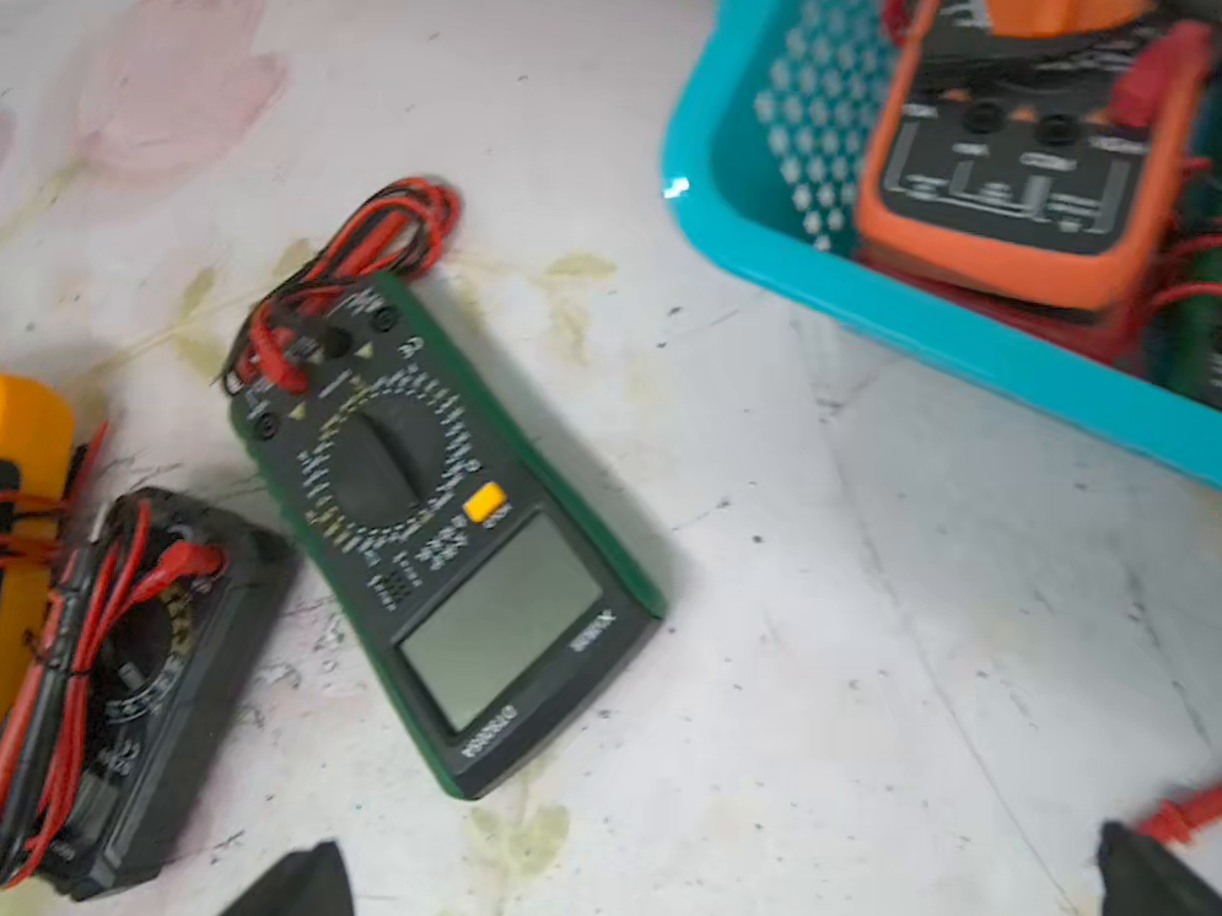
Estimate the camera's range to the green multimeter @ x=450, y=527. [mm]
Roughly 279 mm from the viewpoint.
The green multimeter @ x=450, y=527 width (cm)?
Roughly 8.0 cm.
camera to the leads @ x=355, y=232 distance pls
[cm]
It's 33.8 cm away.
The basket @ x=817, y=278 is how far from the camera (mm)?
195 mm.
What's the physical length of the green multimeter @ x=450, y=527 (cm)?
Best guess, 15.5 cm.
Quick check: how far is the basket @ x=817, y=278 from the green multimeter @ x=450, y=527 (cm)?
Somewhere around 15.5 cm.
